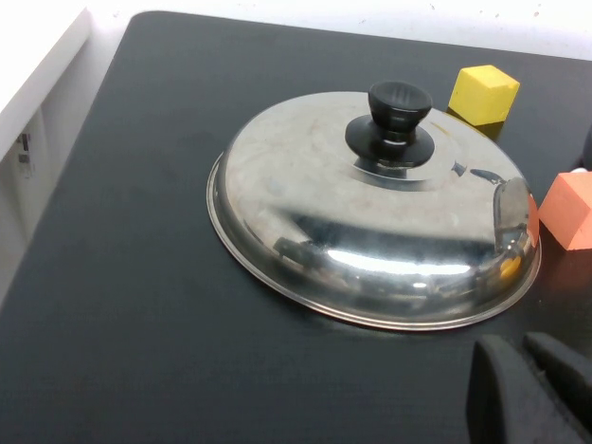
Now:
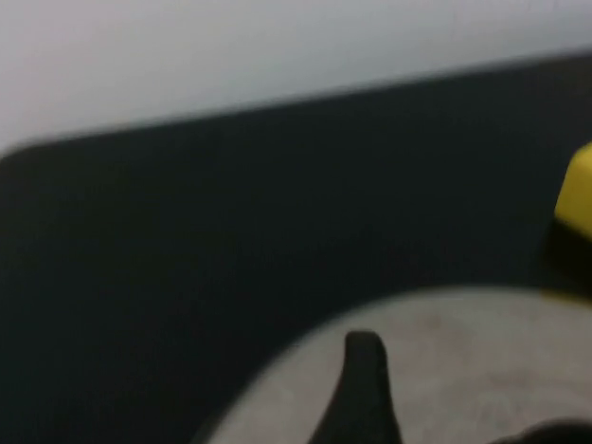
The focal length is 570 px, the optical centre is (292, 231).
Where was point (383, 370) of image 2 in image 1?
on the gripper
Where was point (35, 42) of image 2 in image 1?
out of view
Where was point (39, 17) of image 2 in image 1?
out of view
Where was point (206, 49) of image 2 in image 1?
out of view
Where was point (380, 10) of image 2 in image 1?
out of view
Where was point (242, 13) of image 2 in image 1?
out of view
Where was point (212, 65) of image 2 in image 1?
out of view
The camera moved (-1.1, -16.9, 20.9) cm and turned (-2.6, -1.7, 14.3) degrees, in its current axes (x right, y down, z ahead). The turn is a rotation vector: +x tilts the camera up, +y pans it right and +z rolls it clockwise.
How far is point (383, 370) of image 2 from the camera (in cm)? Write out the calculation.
Match in image 1: it moves with the camera, so can't triangulate
Depth by eye ≈ 9.4 cm
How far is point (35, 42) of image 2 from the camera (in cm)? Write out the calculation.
Match in image 1: out of view, so can't triangulate
Depth by eye ≈ 33.9 cm
